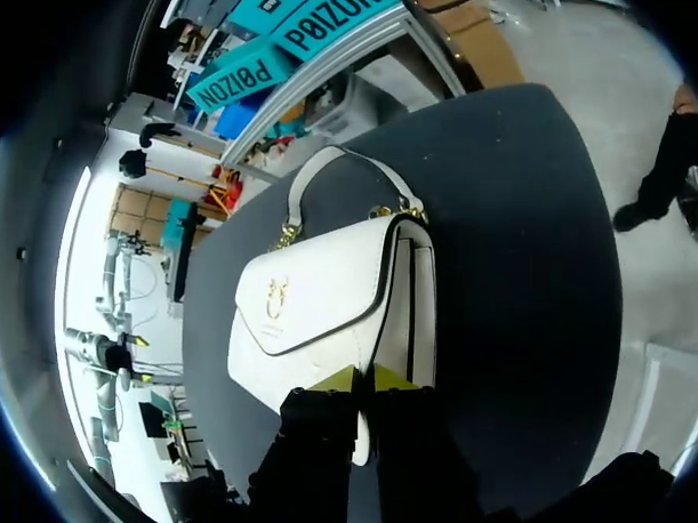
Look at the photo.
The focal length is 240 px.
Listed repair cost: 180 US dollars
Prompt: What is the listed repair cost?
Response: 180 US dollars

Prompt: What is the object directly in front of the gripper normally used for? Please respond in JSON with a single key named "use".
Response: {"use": "carrying personal belongings"}

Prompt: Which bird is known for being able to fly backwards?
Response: The hummingbird

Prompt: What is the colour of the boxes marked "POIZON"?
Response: Turquoise, with black lettering.

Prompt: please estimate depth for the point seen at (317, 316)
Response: 14.1 cm

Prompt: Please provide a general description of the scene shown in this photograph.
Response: A handbag with a short handle and metal fittings rests on a dark, rounded surface, with the gripper's jaws close to its lower edge. Shelving with boxes and assorted items stands behind it, and robotic arms are visible to the left. Part of a person can be seen at the right edge of the room.

